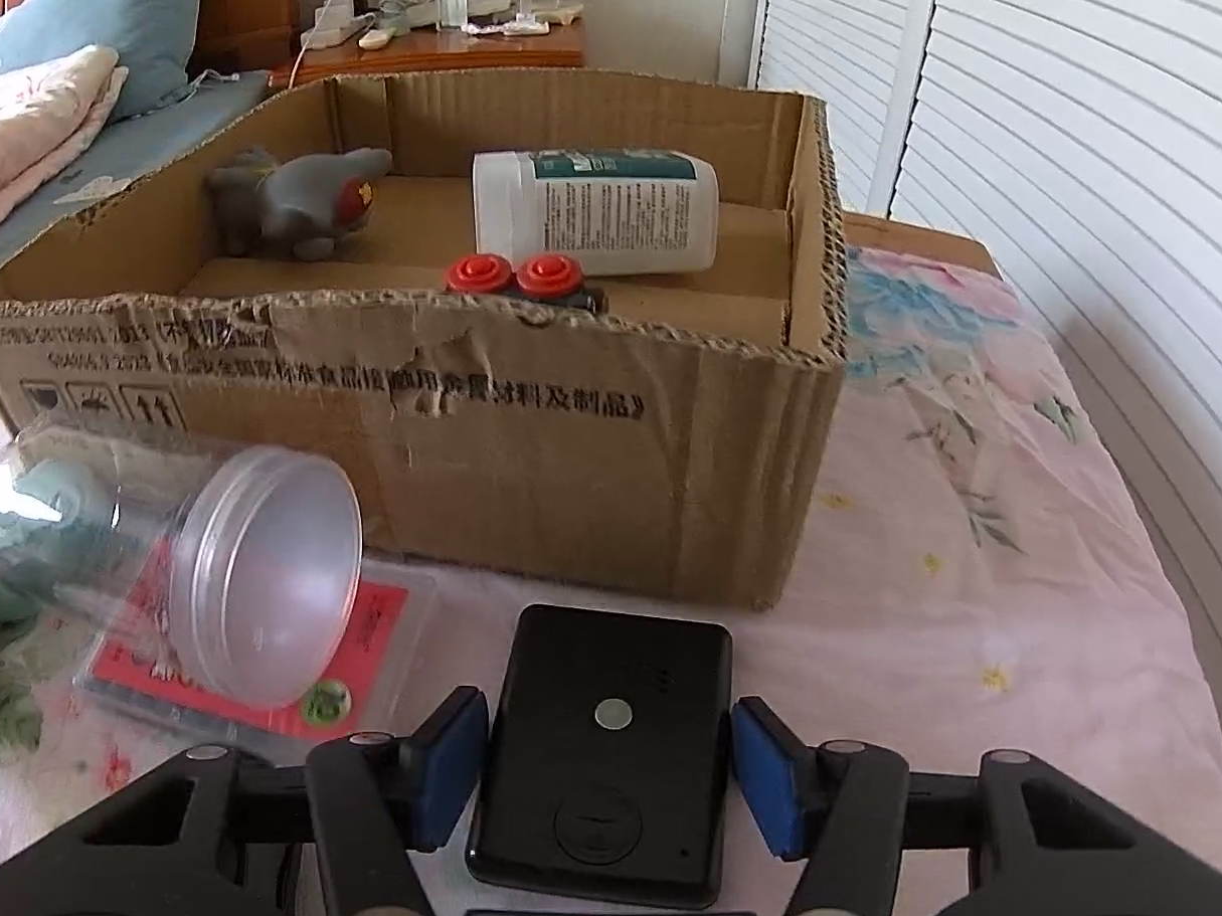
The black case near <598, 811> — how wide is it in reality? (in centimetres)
4 centimetres
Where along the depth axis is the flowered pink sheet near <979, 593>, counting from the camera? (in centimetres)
19 centimetres
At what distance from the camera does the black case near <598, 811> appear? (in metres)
0.12 metres
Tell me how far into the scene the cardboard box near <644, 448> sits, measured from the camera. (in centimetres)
15 centimetres
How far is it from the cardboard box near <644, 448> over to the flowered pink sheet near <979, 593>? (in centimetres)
11 centimetres
